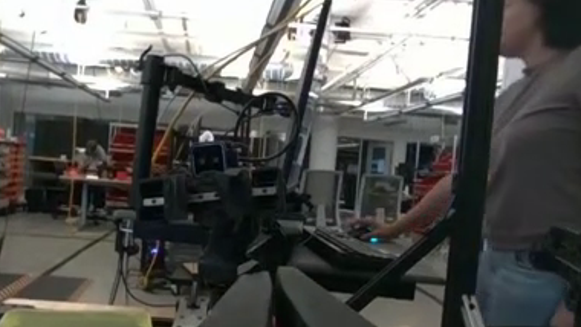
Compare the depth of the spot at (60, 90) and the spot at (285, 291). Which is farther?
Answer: spot at (60, 90)
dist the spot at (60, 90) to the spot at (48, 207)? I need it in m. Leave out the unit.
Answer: 1.05
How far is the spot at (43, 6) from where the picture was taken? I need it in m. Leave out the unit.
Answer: 3.96
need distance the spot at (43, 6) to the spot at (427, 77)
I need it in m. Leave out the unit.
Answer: 3.22
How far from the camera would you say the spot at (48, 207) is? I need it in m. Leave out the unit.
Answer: 4.17
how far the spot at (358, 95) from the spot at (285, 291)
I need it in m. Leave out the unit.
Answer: 4.26
